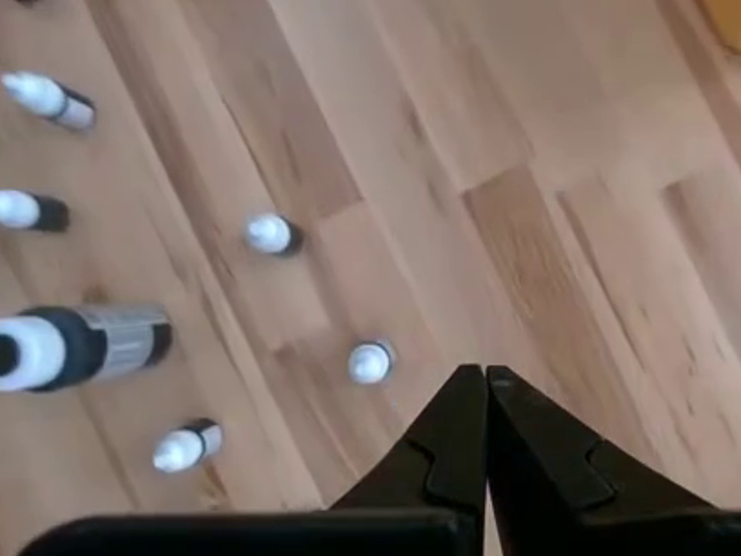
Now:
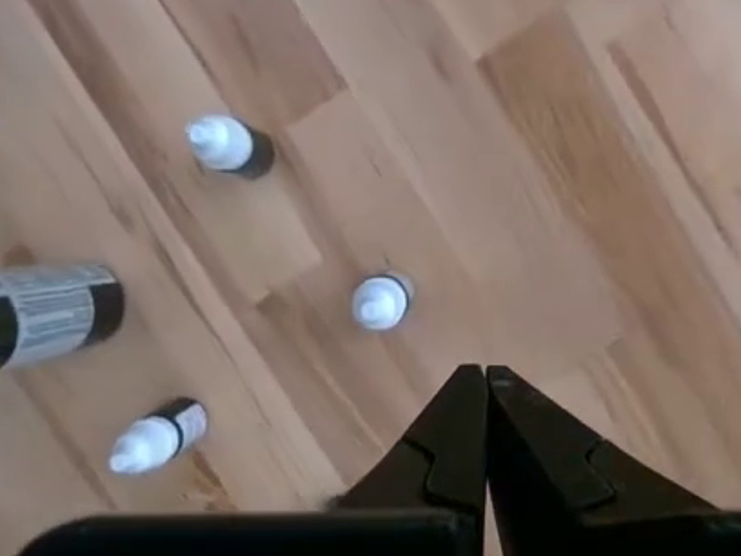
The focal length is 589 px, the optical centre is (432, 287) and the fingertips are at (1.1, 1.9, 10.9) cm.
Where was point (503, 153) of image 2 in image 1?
[473, 262]
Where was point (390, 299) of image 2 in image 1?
[377, 361]
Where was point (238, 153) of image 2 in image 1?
[280, 243]
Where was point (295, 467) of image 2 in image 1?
[285, 483]
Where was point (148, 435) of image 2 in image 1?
[181, 443]
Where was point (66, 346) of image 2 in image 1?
[128, 368]
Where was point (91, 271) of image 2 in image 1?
[153, 313]
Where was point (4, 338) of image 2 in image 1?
[98, 359]
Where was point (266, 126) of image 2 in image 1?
[300, 221]
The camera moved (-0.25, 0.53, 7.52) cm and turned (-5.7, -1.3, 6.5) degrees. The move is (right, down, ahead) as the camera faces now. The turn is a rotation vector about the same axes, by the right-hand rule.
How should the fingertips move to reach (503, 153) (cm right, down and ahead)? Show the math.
In image 1: (473, 262)
Lens distortion: small
With the camera's turn undone = (473, 262) rotated by (5.7, 1.3, -6.5) degrees = (480, 198)
Parallax in y = 198 - 153 = 45 px
Pixels from centre = 198 - 287 = -89 px
Depth = (focal length * move down - pixels from centre * move ahead) / parallax = (589 * 0.53 - (-89) * 7.52) / 45 = (312.17 - (-669.28)) / 45 = 981.45 / 45 = 21.8 cm
Right of the camera = (x - centre x) * depth / focal length = (503 - 432) * 21.8 / 589 = 2.6 cm
Down from the camera = (y - centre y) * depth / focal length = (153 - 287) * 21.8 / 589 = -5.0 cm
From the fingertips = (right, down, depth) - fingertips = (2.6, -5.0, 21.8) - (1.1, 1.9, 10.9) = (1.5, -6.9, 10.9) cm
Between the fingers? no
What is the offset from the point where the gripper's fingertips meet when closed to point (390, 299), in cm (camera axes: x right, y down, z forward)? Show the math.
In image 1: (377, 361)
Lens distortion: small
With the camera's turn undone = (377, 361) rotated by (5.7, 1.3, -6.5) degrees = (396, 307)
Parallax in y = 307 - 299 = 8 px, too small to triangulate
Depth by eye: about 19.2 cm
Right of the camera = (x - centre x) * depth / focal length = (390 - 432) * 19.2 / 589 = -1.4 cm
Down from the camera = (y - centre y) * depth / focal length = (299 - 287) * 19.2 / 589 = 0.4 cm
From the fingertips = (right, down, depth) - fingertips = (-1.4, 0.4, 19.2) - (1.1, 1.9, 10.9) = (-2.5, -1.5, 8.3) cm
Between the fingers? no
